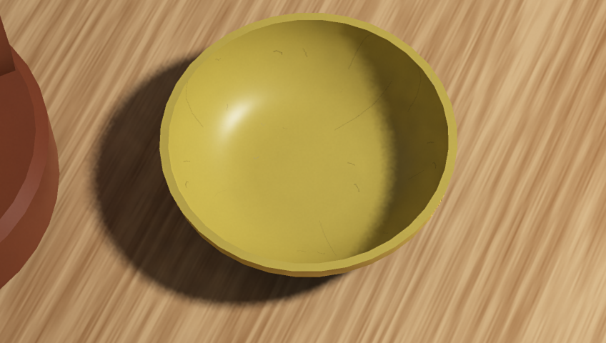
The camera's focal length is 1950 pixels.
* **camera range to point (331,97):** 27.6in
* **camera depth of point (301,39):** 27.5in
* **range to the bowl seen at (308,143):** 27.4in
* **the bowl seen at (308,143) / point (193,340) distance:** 3.3in
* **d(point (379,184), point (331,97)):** 1.5in
